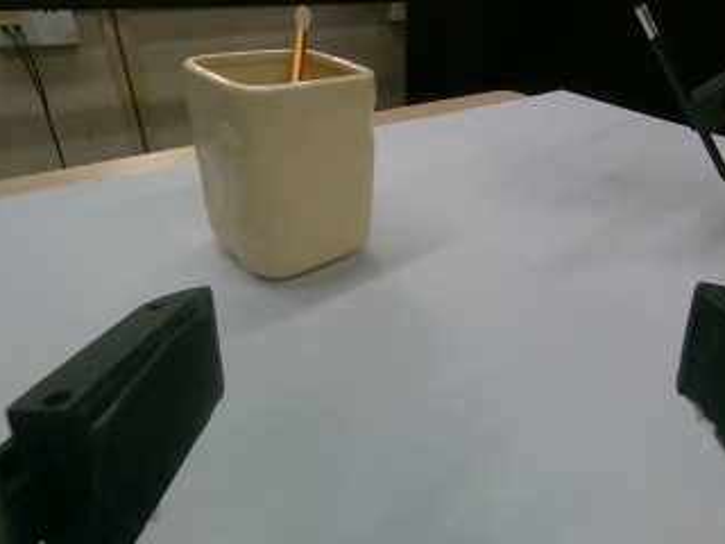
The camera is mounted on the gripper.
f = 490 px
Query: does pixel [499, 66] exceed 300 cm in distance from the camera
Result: No.
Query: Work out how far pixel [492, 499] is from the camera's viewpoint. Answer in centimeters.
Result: 17.8 cm or so.
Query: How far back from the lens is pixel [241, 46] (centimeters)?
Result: Around 151.3 cm.
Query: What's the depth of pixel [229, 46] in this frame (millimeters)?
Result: Pixel [229, 46] sits about 1492 mm away.
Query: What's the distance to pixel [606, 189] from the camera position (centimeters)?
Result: It's 40.9 cm away.
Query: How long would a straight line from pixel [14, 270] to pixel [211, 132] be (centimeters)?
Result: roughly 14.9 cm
